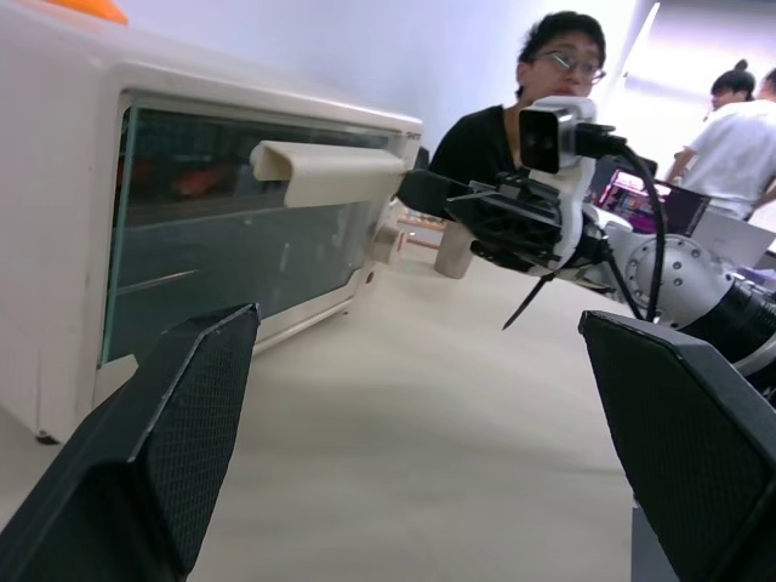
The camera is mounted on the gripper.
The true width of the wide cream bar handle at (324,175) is 3 cm.
